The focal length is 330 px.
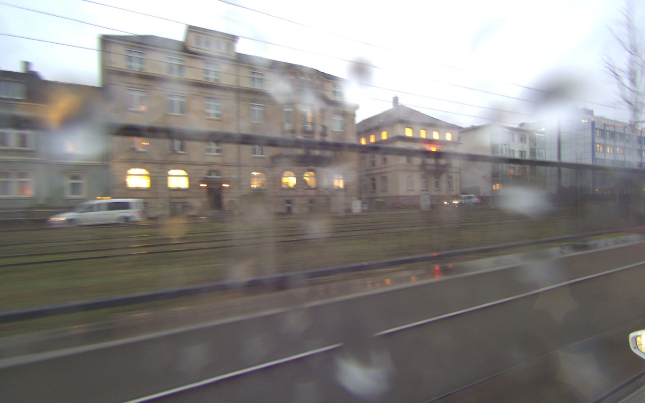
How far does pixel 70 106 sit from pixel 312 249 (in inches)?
1307

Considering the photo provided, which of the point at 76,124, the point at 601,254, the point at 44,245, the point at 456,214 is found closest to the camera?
the point at 456,214

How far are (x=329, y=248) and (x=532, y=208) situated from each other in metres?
3.52

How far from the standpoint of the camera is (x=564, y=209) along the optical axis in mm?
4039

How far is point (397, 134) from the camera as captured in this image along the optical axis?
47737mm

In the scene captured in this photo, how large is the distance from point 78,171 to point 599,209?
119 ft

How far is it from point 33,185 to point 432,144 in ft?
158

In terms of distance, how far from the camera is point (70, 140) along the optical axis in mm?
32693

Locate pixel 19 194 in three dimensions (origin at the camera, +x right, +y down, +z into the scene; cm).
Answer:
(-2475, -74, 2681)

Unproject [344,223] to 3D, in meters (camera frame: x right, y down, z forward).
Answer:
(0.79, 0.73, 13.17)

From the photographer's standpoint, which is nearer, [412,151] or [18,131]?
[18,131]

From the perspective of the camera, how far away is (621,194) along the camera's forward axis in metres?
4.90

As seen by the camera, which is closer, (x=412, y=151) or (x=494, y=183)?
(x=494, y=183)

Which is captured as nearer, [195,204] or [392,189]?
[195,204]

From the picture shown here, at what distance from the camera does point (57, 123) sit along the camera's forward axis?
95.4ft

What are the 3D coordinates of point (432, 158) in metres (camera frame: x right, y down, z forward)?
(16.76, -6.78, 51.56)

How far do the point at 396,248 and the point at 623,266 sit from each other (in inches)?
119

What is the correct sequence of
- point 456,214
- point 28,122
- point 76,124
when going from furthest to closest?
1. point 76,124
2. point 28,122
3. point 456,214

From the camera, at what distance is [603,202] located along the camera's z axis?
4.53m

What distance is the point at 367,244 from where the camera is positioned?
21.1 ft

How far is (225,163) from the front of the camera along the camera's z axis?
1423 inches

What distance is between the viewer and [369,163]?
54.3 metres

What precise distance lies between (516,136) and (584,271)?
69.0m
